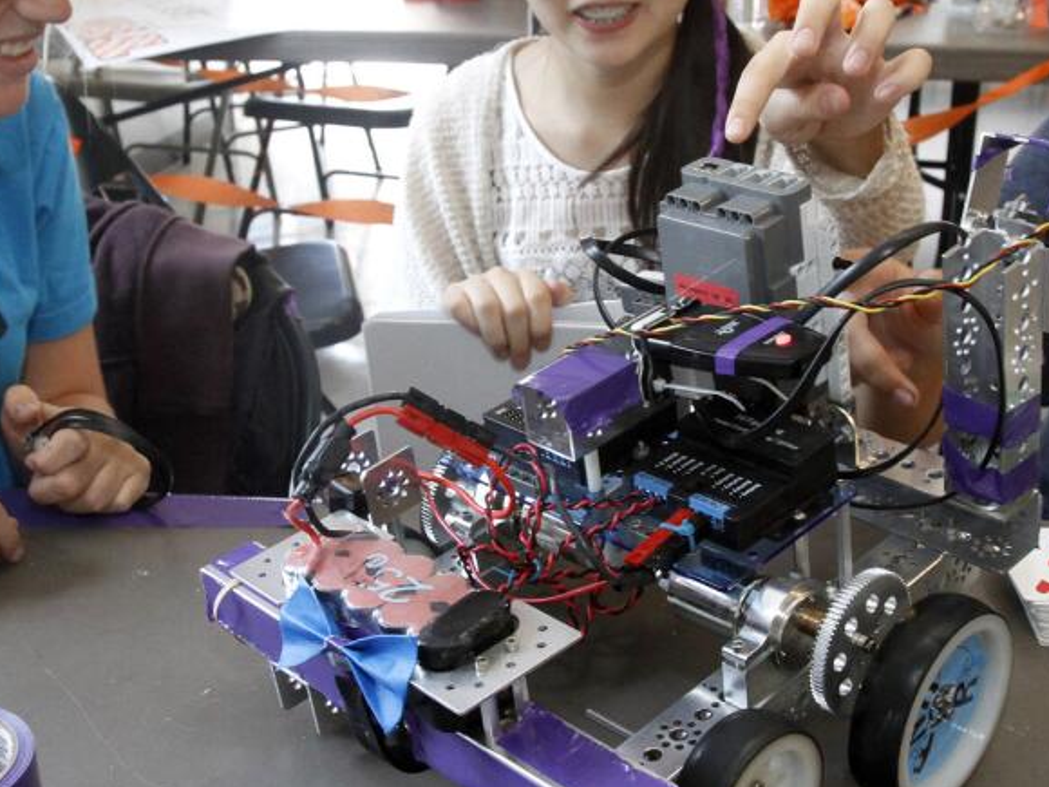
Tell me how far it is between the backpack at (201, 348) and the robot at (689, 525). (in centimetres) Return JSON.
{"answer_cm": 62.2}

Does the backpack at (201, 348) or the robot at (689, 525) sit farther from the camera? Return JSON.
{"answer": "backpack"}

